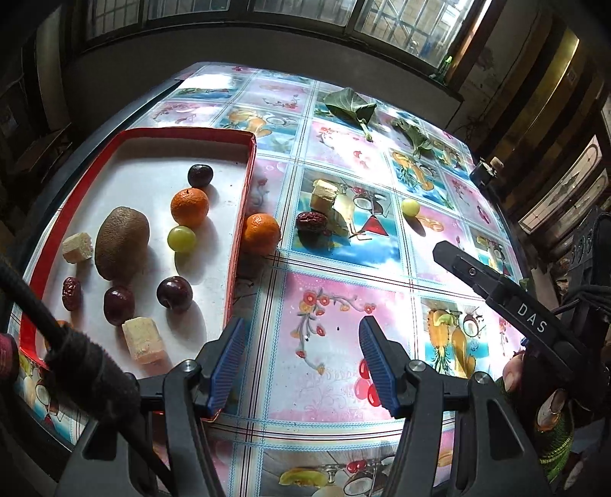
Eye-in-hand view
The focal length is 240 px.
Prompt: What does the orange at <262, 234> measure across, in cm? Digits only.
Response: 3.0

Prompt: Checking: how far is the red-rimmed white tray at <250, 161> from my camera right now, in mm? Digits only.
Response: 238

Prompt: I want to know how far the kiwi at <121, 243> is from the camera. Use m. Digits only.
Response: 0.142

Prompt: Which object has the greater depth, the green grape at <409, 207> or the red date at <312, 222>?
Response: green grape

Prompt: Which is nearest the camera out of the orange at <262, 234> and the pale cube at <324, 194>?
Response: orange

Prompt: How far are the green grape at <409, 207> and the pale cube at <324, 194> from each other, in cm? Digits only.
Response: 12.3

